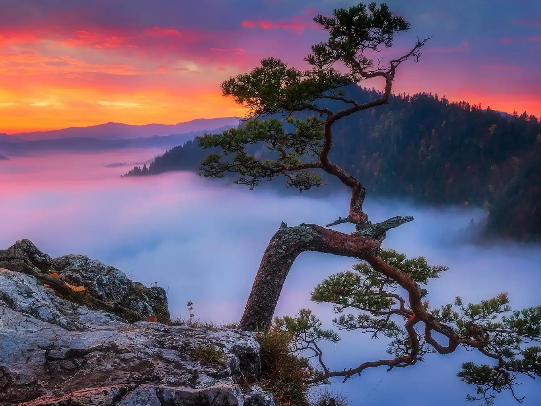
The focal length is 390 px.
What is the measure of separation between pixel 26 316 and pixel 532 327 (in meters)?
12.5

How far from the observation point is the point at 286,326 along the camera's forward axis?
9.64 metres

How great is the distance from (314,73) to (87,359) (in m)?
7.62

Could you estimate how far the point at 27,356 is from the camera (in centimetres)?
360

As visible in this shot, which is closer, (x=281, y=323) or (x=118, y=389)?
(x=118, y=389)

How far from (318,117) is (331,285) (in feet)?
15.6

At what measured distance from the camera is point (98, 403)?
2.88 meters

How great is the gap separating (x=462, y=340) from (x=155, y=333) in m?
9.69

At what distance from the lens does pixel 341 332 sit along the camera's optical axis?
1266 centimetres

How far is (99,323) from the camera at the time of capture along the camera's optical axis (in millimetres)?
5265

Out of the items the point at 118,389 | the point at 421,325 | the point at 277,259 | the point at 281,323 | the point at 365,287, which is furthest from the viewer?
the point at 421,325

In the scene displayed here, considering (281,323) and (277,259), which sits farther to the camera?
(277,259)

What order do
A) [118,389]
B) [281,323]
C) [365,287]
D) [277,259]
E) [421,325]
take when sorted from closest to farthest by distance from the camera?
[118,389]
[281,323]
[277,259]
[365,287]
[421,325]

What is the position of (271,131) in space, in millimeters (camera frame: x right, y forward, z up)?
(7, 9708, 1771)

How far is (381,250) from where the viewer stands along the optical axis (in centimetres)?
1115

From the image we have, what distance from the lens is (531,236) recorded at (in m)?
71.5

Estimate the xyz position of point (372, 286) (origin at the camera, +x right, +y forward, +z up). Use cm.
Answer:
(294, 1168, -244)

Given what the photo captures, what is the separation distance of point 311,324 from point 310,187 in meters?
3.73

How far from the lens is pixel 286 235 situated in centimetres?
819

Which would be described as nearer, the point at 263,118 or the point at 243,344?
the point at 243,344

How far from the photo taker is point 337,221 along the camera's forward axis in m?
9.59

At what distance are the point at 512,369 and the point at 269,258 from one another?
8.73m

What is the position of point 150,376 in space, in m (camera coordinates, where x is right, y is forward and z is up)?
(-1.09, 3.43, -1.58)
